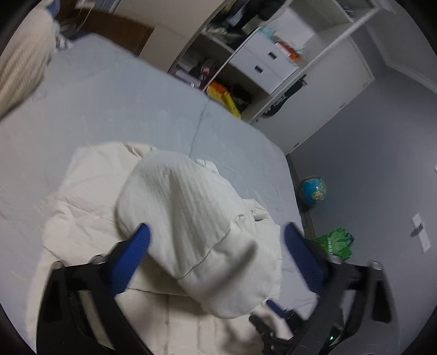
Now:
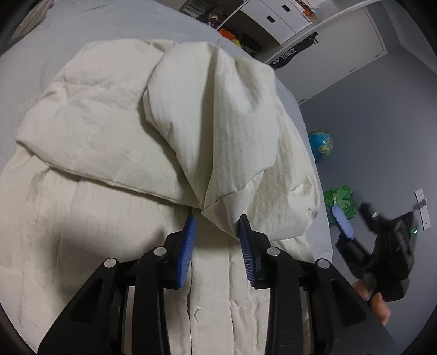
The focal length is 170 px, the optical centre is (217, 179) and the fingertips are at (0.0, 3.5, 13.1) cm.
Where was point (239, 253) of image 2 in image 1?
[205, 320]
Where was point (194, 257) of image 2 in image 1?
[170, 319]
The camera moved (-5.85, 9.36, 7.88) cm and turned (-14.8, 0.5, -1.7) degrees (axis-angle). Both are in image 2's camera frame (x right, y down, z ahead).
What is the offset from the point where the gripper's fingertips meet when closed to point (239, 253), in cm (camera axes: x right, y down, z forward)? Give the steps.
Match in image 1: (205, 320)
Lens distortion: too large to triangulate
Depth by eye ≈ 18.9 cm
Right of the camera ≈ 2.6 cm
Down from the camera ≈ 8.8 cm
Offset = (right, down, depth) - fingertips = (2.6, 8.8, 18.9) - (0.0, 3.5, 13.1) = (2.6, 5.3, 5.8) cm
Would closing now pinch that exact spot? no
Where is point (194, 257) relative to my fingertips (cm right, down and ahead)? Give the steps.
Match in image 1: (170, 319)
Lens distortion: too large to triangulate
Depth by eye ≈ 15.6 cm
Right of the camera ≈ -2.3 cm
Down from the camera ≈ 7.8 cm
Offset = (right, down, depth) - fingertips = (-2.3, 7.8, 15.6) - (0.0, 3.5, 13.1) = (-2.3, 4.3, 2.5) cm
Would closing now pinch that exact spot? no
